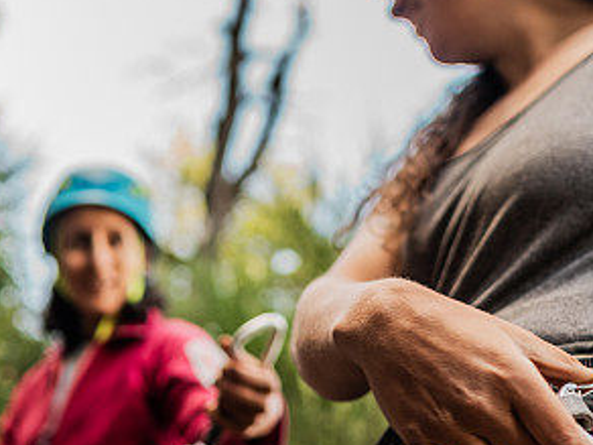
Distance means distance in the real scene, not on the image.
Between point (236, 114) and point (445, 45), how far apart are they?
11.0 metres

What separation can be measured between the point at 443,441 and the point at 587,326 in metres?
0.27

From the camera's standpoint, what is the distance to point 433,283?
53.4 inches

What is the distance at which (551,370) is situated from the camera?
38.8 inches

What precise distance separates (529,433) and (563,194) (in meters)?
0.36

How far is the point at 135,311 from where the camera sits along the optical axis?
2951 mm

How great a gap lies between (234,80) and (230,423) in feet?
33.9

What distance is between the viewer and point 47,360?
10.2 feet

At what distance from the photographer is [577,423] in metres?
0.95

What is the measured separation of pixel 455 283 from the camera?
1276 mm

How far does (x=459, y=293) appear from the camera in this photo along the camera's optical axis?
1271 millimetres

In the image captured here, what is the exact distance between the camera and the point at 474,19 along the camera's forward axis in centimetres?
143

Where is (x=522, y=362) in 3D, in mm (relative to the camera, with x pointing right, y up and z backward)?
(194, -122, -896)

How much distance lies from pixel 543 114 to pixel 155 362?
1720 mm

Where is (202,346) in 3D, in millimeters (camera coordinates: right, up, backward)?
(-259, -339, -2785)

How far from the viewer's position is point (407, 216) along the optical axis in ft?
4.82

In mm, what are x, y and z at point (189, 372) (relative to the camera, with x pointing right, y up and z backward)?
(-278, -391, -2649)
